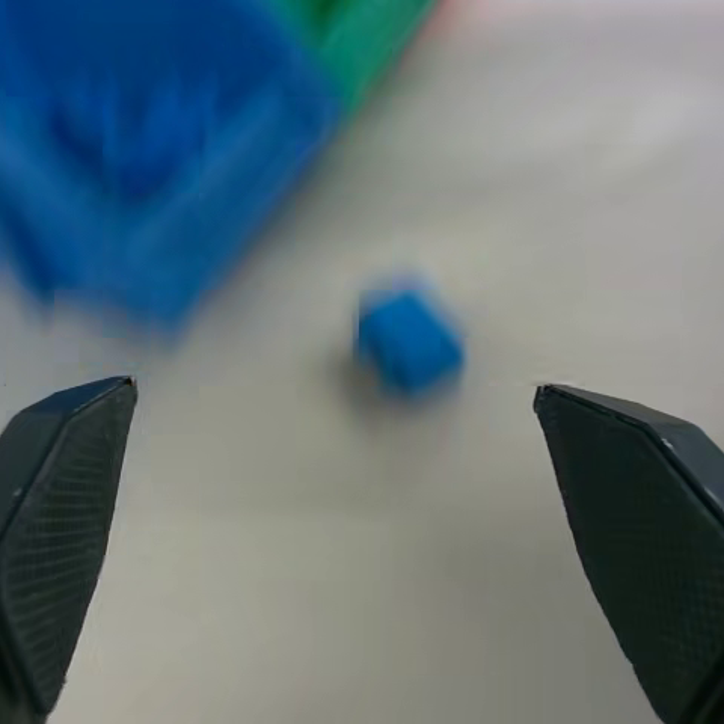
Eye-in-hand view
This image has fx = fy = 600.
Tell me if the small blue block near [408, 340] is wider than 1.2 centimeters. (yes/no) yes
